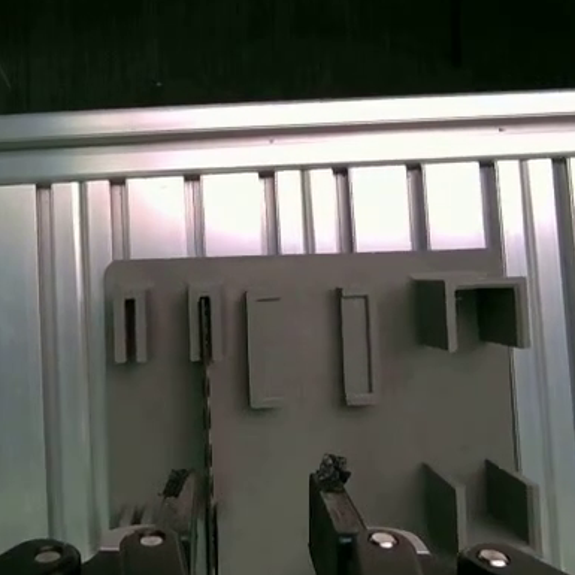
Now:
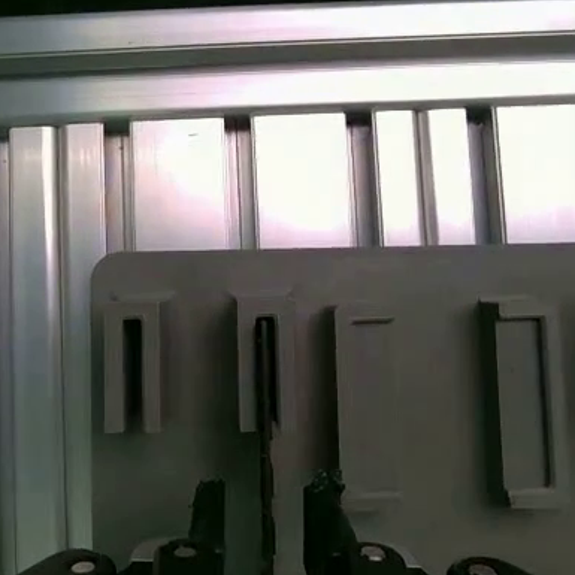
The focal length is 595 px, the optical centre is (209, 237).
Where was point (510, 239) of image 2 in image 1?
[357, 249]
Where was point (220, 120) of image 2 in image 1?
[181, 177]
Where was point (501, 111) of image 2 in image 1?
[353, 170]
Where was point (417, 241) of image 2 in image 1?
[302, 250]
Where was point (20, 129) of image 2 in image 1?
[57, 184]
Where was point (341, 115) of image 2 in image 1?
[255, 174]
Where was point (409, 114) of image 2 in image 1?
[298, 172]
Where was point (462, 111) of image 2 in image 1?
[330, 170]
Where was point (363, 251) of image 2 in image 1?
[265, 258]
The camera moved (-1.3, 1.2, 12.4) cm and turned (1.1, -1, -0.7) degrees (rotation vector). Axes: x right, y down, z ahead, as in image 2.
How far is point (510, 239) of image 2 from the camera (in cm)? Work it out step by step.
Match in image 1: (357, 249)
Lens distortion: small
Without the rotation = (357, 249) rotated by (-1.1, 1, 0.7) degrees = (368, 262)
Parallax in x = 368 − 510 = -142 px
Pixels from centre = 368 − 209 = 159 px
Depth = (focal length × move right − pixels from centre × move ahead) ÷ parallax = (595 × (-1.3) − 159 × 12.4) ÷ (-142) = (-773.5 − 1971.6) ÷ (-142) = -2745.1 ÷ (-142) = 19.3 cm
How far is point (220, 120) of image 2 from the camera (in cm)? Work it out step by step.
Match in image 1: (181, 177)
Lens distortion: small
Without the rotation = (181, 177) rotated by (-1.1, 1, 0.7) degrees = (192, 188)
Parallax in y = 188 − 120 = 68 px
Pixels from centre = 188 − 237 = -49 px
Depth = (focal length × move down − pixels from centre × move ahead) ÷ parallax = (595 × 1.2 − (-49) × 12.4) ÷ 68 = (714 − (-607.6)) ÷ 68 = 1321.6 ÷ 68 = 19.4 cm
